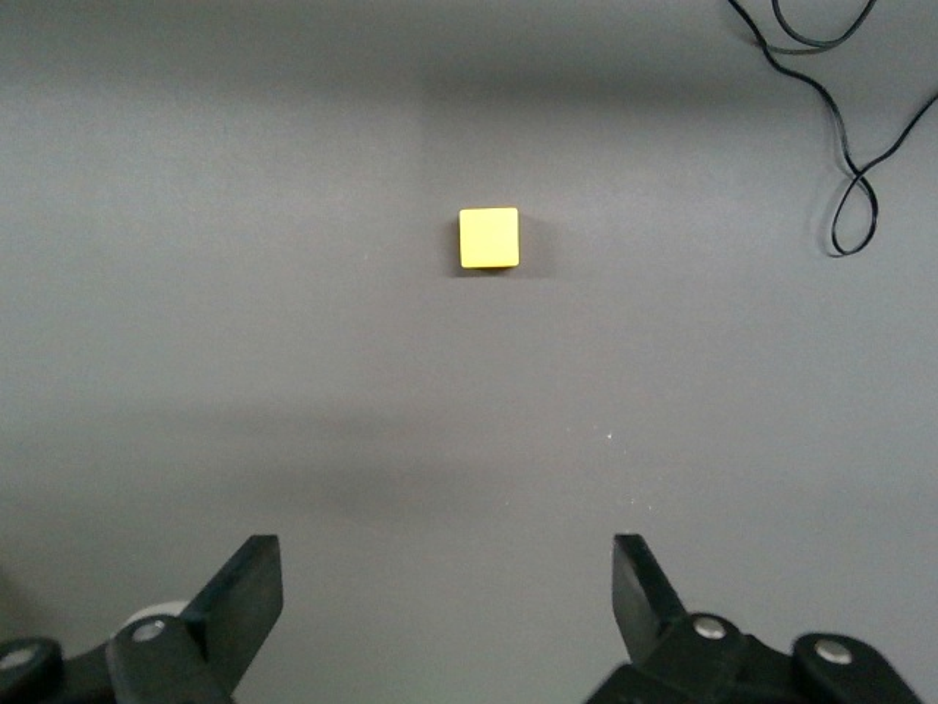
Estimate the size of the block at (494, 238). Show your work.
Real span ~ 5.1 cm
Edges: (460, 238), (519, 238)
Apparent span = 519 - 460 = 59 px
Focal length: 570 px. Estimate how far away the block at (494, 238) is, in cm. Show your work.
Distance = focal length * real span / apparent span = 570 * 5.1 / 59 = 49.3 cm
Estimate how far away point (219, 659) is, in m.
0.12
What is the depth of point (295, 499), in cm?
59.0
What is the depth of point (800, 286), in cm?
53.4
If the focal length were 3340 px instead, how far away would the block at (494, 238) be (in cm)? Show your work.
Distance = focal length * real span / apparent span = 3340 * 5.1 / 59 = 288.7 cm
